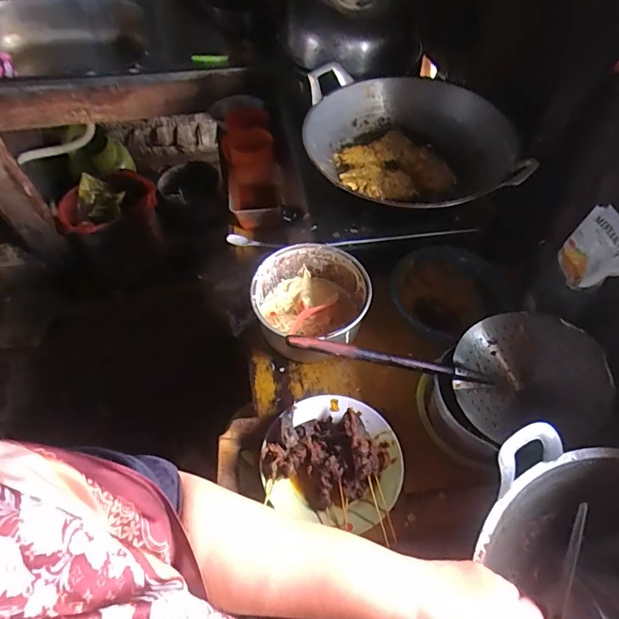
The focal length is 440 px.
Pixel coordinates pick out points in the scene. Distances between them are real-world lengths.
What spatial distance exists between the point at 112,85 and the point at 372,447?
46.83 inches

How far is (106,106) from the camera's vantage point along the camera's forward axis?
122.4 centimetres

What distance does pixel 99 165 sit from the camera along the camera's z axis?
1668mm

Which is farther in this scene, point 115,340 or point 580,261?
point 115,340

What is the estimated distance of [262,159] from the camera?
1097mm

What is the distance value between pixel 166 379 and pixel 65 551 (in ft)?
6.038

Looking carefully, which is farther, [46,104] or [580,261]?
[46,104]

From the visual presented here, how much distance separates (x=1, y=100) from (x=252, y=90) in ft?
2.143

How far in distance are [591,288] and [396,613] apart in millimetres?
562

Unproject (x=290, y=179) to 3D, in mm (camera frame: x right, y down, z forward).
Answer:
(-48, -328, 1104)

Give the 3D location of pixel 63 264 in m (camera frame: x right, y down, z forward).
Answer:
(-0.942, -0.171, 1.678)

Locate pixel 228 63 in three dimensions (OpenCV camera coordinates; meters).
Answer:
(-0.231, -0.699, 1.248)

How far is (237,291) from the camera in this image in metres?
0.886

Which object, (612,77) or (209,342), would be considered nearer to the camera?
(612,77)

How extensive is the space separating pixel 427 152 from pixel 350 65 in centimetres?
31.7

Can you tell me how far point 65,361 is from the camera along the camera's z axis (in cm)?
183.0

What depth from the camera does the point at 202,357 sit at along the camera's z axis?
201.2 centimetres

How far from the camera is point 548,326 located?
71.2 centimetres

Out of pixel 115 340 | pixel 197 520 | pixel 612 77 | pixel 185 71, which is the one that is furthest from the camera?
pixel 115 340

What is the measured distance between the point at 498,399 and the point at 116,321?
5.247ft

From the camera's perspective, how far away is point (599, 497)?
0.485 meters

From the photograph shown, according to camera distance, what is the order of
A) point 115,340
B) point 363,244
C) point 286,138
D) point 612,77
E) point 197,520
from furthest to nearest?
point 115,340, point 286,138, point 363,244, point 612,77, point 197,520

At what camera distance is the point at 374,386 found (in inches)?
30.21
